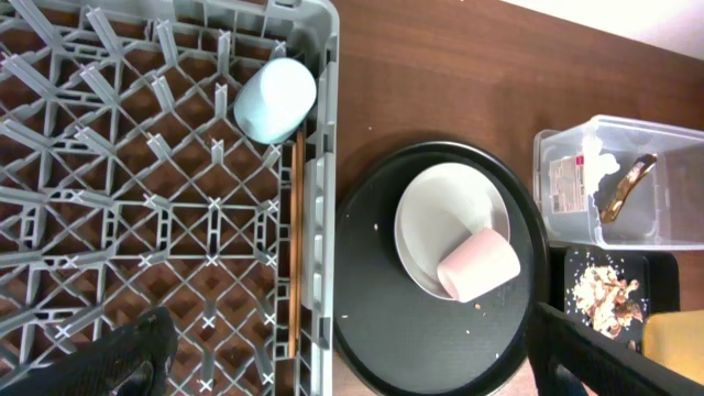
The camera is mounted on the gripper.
Pixel (345, 259) has a depth from the camera of 453 mm.
When pixel (543, 135) and pixel (86, 196) are compared by distance to the camera, the closer is pixel (86, 196).
The photo places pixel (602, 362) at a depth of 69 mm.
Depth comparison of pixel (645, 130) and pixel (216, 36): the farther is pixel (645, 130).
Pixel (96, 35) lies at roughly 367 mm from the camera.
The straight-line distance between pixel (216, 36) and pixel (645, 130) is 623 mm.
